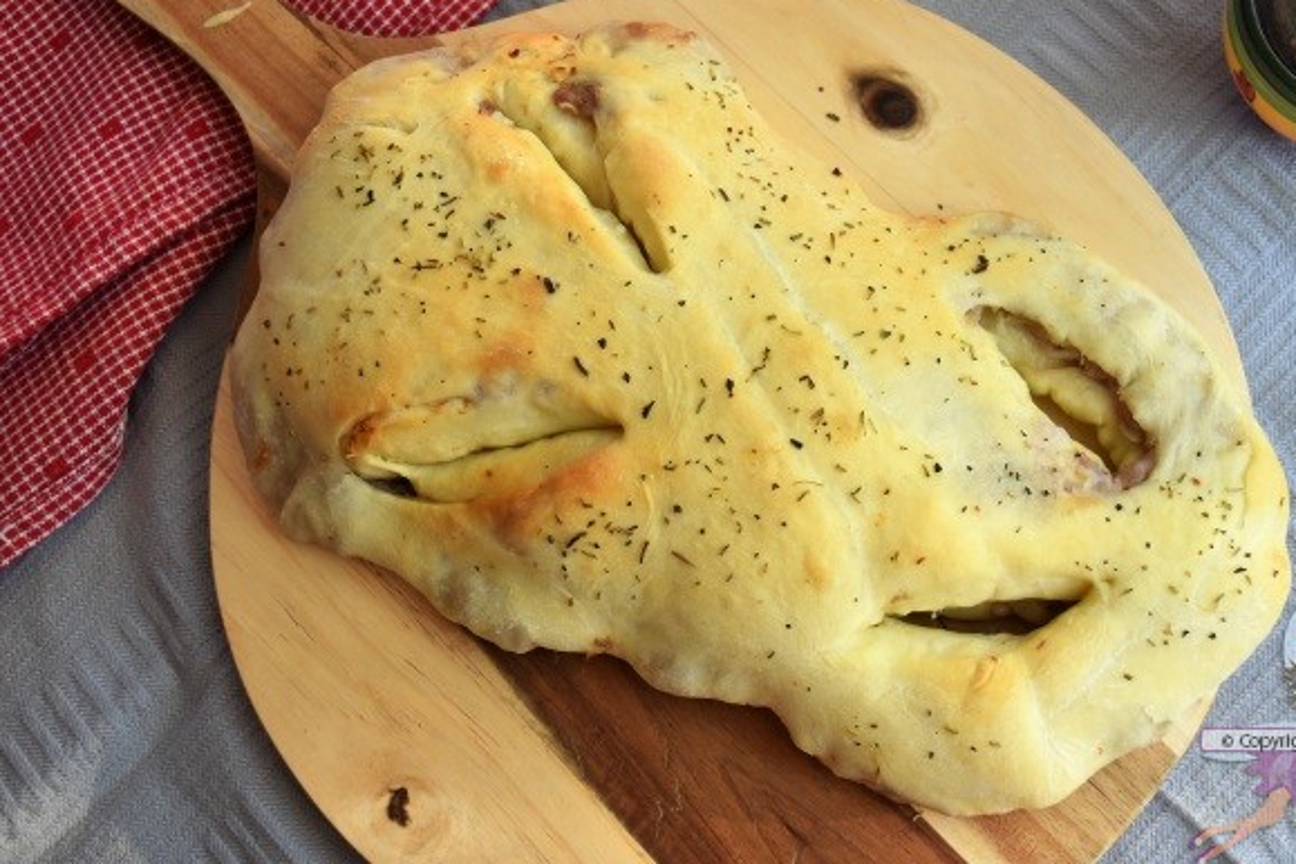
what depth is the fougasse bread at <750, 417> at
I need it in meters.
approx. 0.576 meters

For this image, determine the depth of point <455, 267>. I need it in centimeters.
approx. 59.4 centimeters

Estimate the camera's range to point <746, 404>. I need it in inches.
approx. 22.7 inches

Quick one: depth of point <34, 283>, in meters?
approx. 0.677 meters

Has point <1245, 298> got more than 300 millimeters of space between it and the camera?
yes

